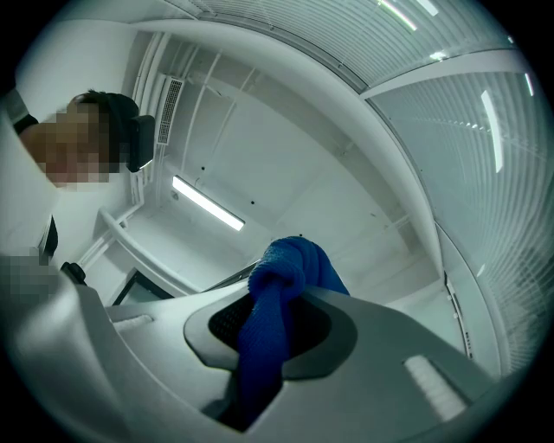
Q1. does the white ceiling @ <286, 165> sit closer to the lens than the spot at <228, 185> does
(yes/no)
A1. Yes

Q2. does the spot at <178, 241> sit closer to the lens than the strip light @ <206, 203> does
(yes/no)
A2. No

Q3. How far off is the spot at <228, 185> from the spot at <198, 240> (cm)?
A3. 105 cm

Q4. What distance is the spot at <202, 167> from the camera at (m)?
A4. 1.57 m

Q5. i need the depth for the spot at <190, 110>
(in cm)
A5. 112 cm

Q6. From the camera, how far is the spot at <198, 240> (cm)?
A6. 193 cm

